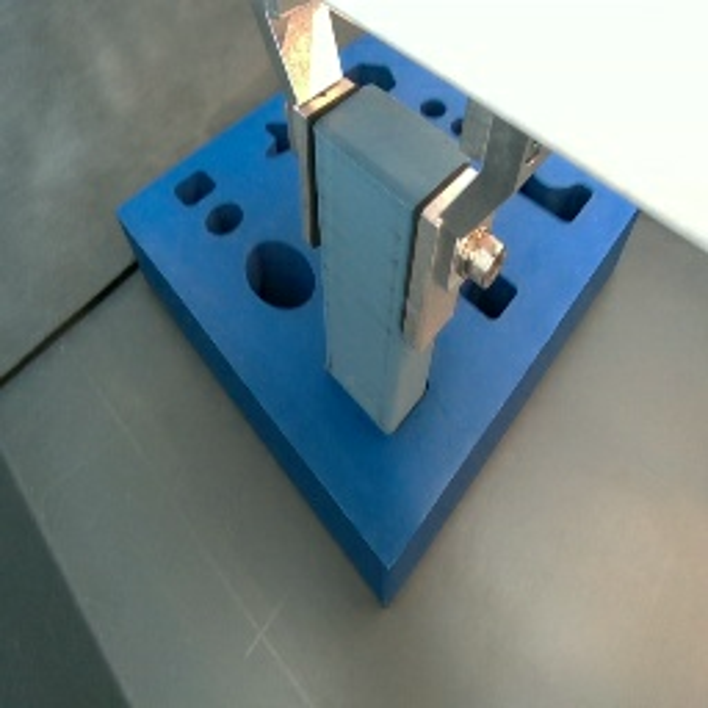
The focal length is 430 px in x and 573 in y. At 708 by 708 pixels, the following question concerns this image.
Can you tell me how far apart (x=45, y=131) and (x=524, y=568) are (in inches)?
13.48

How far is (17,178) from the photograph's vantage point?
0.270 m

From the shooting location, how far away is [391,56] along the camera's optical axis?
1.089 feet

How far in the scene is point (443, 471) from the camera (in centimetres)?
17.8

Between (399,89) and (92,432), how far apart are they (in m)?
0.264

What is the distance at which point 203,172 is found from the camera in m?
0.278

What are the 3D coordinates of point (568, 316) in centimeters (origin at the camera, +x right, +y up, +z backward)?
(11.4, 1.6, -22.0)

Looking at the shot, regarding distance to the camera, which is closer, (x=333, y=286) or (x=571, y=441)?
(x=333, y=286)

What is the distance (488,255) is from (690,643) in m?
0.177

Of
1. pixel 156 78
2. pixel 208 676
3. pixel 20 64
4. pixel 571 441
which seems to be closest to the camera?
pixel 208 676

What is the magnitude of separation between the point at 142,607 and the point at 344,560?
99 millimetres

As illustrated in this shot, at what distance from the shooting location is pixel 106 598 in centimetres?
21.0

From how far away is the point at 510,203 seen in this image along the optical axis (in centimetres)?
24.8

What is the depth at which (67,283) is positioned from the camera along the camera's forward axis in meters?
0.285

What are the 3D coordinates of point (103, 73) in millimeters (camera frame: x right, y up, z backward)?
(-166, 146, -295)

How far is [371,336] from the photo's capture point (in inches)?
6.23

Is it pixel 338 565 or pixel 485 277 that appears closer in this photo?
pixel 485 277

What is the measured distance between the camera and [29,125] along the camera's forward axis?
272mm

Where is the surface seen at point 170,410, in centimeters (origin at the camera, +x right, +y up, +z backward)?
(-10.4, -2.4, -25.7)

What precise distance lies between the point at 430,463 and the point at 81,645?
167 millimetres

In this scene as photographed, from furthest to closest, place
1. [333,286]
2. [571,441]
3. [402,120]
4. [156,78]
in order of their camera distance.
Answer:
[156,78] → [571,441] → [333,286] → [402,120]

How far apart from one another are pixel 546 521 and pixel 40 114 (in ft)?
1.150

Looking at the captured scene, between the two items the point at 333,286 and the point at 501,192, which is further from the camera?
the point at 333,286
